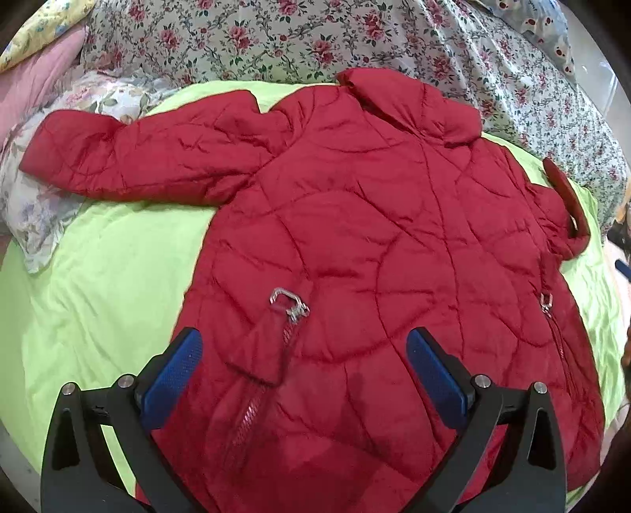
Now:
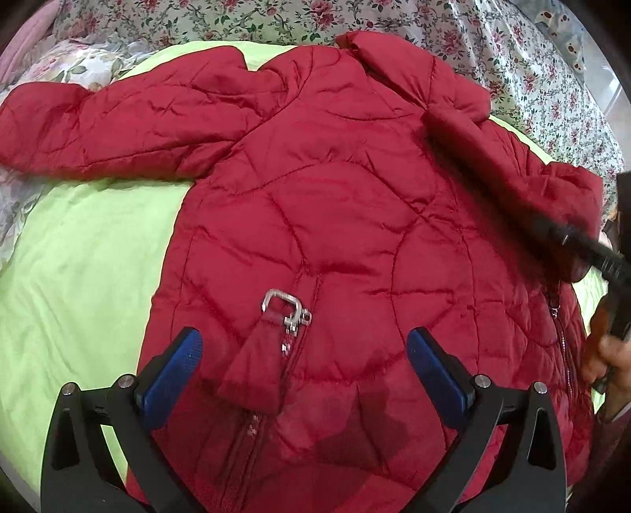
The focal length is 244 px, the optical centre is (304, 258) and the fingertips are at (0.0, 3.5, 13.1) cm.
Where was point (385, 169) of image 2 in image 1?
[374, 193]
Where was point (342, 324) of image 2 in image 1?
[333, 316]
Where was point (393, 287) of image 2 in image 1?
[378, 288]
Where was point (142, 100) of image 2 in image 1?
[171, 136]
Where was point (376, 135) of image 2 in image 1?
[368, 165]
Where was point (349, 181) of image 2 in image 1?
[342, 205]
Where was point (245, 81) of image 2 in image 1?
[258, 123]
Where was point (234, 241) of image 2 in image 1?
[250, 252]
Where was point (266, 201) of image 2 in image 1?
[276, 221]
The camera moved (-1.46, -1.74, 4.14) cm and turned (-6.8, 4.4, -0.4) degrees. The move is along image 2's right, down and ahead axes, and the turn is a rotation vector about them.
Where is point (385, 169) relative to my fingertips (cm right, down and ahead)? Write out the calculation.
Match in image 1: (374, 193)
Lens distortion: too large to triangulate
Depth ≈ 18.7 cm
Right of the camera ≈ 6.8 cm
Down from the camera ≈ -7.5 cm
Offset = (right, down, depth) - fingertips = (6.8, -7.5, 18.7) - (0.0, 3.5, 13.1) = (6.8, -11.0, 5.6) cm
If I closed now, would that point be between the fingertips? no
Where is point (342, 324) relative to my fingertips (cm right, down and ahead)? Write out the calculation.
Match in image 1: (333, 316)
Lens distortion: small
Without the rotation = (333, 316) rotated by (6.8, -4.4, 0.4) degrees = (313, 286)
Shift in y = 286 - 324 = -38 px
Pixels from centre = 286 - 258 = 28 px
Depth = (focal length · move down - pixels from centre · move ahead) / shift = (244 · (-1.74) - 28 · 4.14) / (-38) = (-424.56 - 115.92) / (-38) = -540.48 / (-38) = 14.2 cm
Right of the camera ≈ 2.3 cm
Down from the camera ≈ 4.0 cm
Offset = (right, down, depth) - fingertips = (2.3, 4.0, 14.2) - (0.0, 3.5, 13.1) = (2.3, 0.5, 1.1) cm
If I closed now, would that point be between the fingertips? maybe
